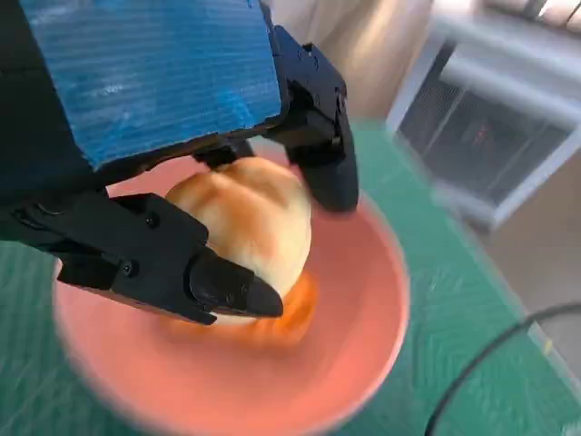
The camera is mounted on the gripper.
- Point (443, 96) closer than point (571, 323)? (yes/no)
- yes
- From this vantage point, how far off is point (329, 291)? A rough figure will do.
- 28 centimetres
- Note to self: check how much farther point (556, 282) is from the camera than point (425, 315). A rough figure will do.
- 94 centimetres
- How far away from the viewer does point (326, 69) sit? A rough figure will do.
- 13 centimetres
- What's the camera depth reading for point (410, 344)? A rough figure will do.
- 30 centimetres
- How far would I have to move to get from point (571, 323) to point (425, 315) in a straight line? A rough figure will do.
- 120 centimetres
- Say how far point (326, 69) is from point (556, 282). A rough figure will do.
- 151 centimetres
